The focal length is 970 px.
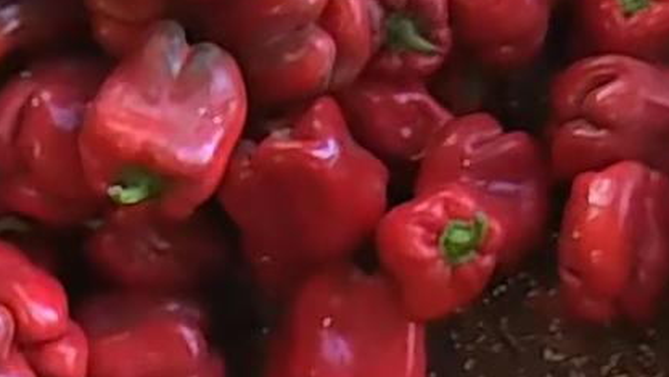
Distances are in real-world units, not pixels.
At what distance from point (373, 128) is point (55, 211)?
0.728 ft

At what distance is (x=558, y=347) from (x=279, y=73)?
0.260 meters

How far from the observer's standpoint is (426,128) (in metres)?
0.684

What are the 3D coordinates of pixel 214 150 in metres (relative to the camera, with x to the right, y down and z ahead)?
(-0.071, -0.023, 0.586)

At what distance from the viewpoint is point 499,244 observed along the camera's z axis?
2.096 ft

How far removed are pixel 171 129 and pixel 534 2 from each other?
0.272m

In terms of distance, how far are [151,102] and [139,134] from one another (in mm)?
28

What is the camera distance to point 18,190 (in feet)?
2.093

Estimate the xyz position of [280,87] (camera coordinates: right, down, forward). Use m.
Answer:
(-0.034, -0.065, 0.624)

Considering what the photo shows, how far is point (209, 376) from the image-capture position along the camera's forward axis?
0.643 m

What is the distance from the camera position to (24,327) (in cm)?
58.9

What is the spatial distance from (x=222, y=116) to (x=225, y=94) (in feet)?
0.058

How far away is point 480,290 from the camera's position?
64.5cm

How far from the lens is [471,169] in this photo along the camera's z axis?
0.669 meters

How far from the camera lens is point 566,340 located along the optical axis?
2.134 ft

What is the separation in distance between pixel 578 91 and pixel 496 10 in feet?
0.264

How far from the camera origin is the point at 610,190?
65.0cm

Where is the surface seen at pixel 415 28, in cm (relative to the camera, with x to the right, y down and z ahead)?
(5.6, -11.0, 66.2)
